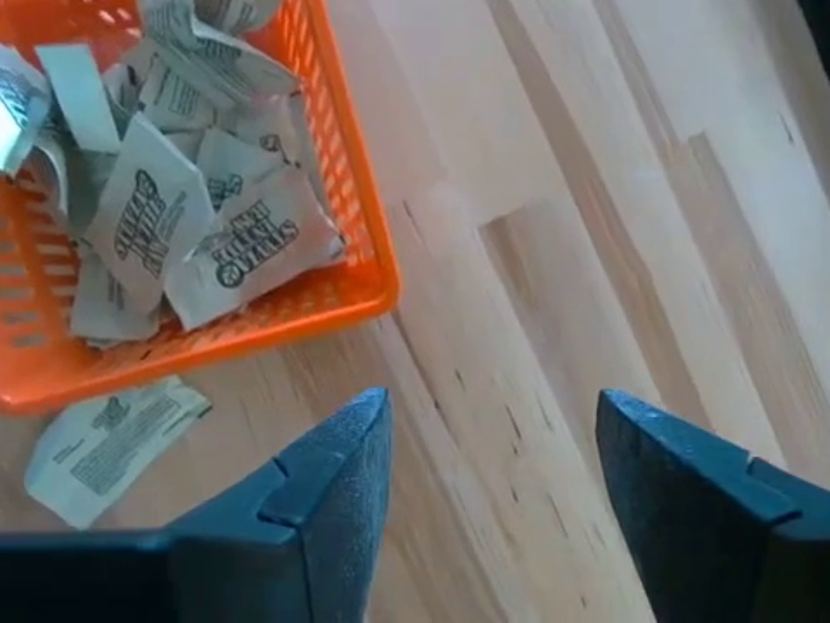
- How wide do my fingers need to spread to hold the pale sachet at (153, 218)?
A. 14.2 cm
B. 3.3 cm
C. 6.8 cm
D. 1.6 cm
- B.
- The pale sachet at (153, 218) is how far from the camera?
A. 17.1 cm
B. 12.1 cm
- A.
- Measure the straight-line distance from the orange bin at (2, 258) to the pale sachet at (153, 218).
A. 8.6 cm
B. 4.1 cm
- B.
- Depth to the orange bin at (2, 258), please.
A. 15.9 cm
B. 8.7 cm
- A.
